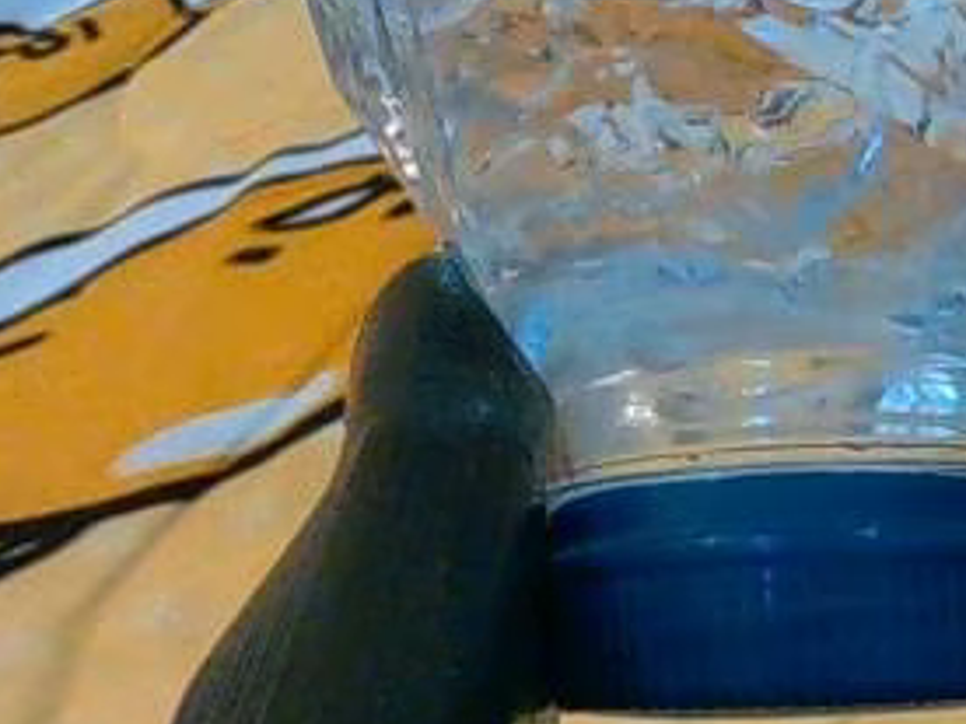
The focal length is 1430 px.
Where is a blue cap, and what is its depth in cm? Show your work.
Position in the image: (796, 585)
Edge pixels: (791, 469), (805, 710)
Apparent size = √((805 − 791)² + (710 − 469)²) = 241 px
Real size ≈ 1.2 cm
Depth = focal length × real size / apparent size = 1430 × 1.2 / 241 = 7.1 cm
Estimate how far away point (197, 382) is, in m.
0.315
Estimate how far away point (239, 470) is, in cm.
28.9
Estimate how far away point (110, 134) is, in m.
0.446
